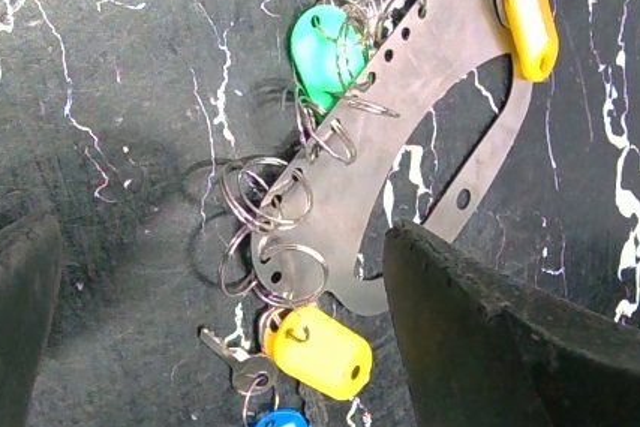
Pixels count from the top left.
Q1. State the lateral offset of the yellow key tag seen at 314,346 with respect to the gripper tips.
A. 2.9 centimeters to the left B. 2.9 centimeters to the right
A1. B. 2.9 centimeters to the right

